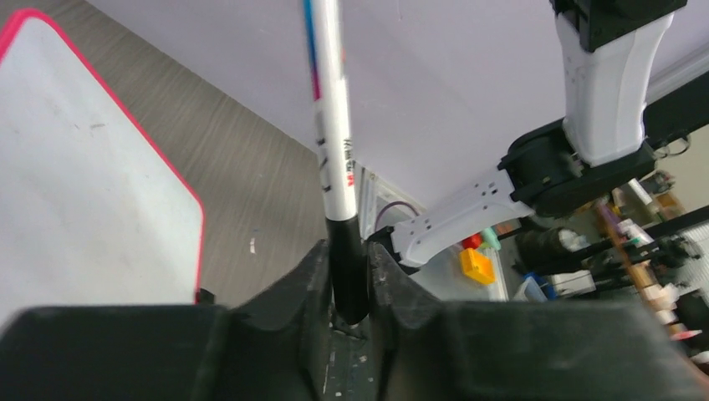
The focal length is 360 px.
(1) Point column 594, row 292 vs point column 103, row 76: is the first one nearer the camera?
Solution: nope
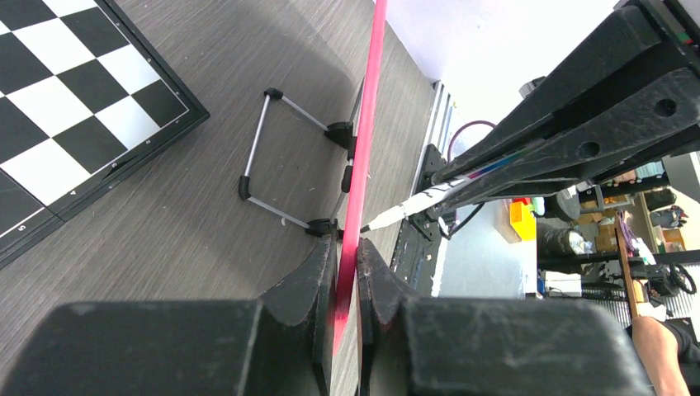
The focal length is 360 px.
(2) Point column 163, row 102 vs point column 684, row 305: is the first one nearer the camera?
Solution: yep
